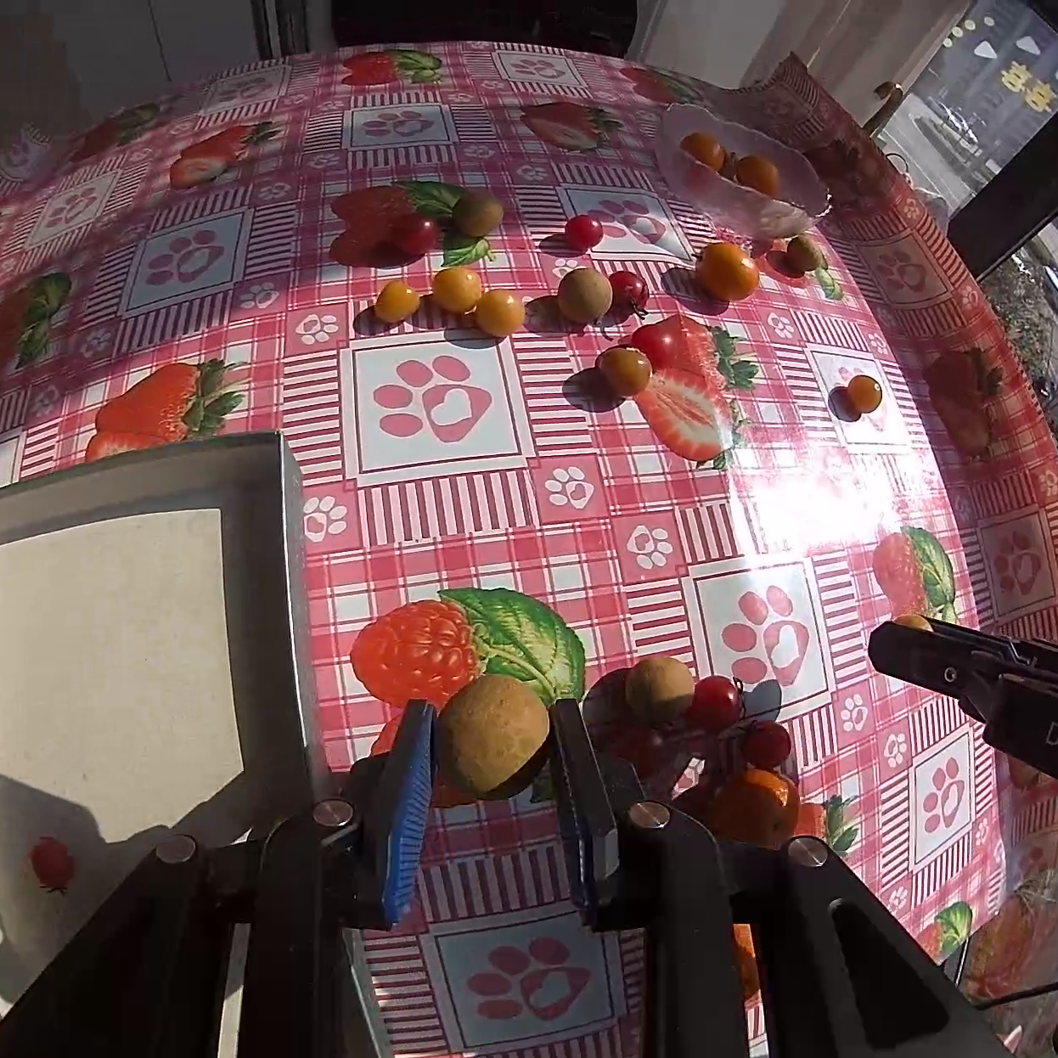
**Question:** Would you mind estimating how wide the brown round fruit at (x=493, y=737) is?
**Answer:** 24 millimeters or so.

**Question:** what is distance between the white tray at (x=285, y=595) and the brown round fruit at (x=493, y=737)
**Answer:** About 83 millimeters, straight-line.

**Question:** Which is more close to camera, the brown round fruit at (x=493, y=737) or the white tray at (x=285, y=595)?
**Answer:** The brown round fruit, I think.

